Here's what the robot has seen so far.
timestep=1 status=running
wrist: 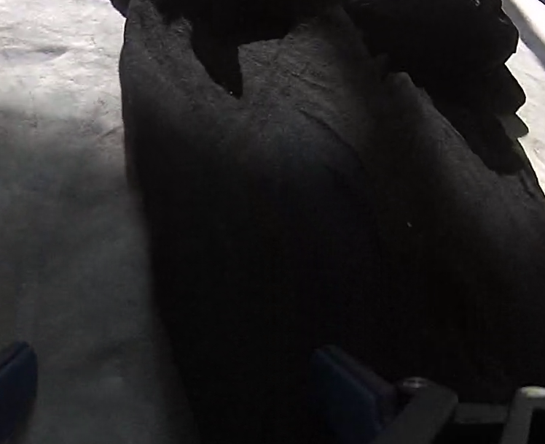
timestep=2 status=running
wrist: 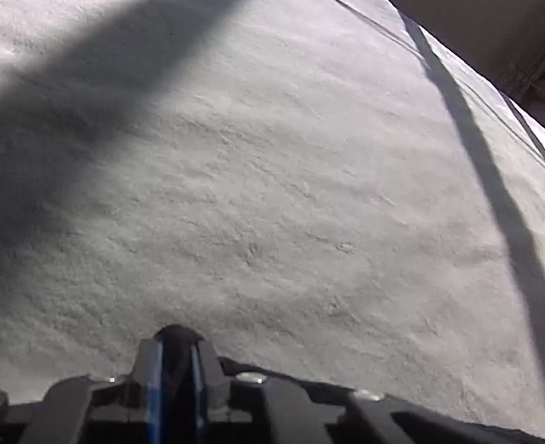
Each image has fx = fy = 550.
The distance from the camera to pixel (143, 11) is 340 mm.
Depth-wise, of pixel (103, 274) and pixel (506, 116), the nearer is pixel (103, 274).
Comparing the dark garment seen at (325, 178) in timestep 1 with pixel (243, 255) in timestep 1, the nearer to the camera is pixel (243, 255) in timestep 1.
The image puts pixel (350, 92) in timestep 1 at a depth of 279 mm.
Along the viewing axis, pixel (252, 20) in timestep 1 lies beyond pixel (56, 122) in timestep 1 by 95 mm.
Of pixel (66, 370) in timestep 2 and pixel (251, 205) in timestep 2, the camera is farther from pixel (251, 205) in timestep 2.
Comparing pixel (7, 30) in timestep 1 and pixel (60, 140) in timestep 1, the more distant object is pixel (7, 30) in timestep 1.
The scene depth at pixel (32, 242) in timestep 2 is 158 mm.
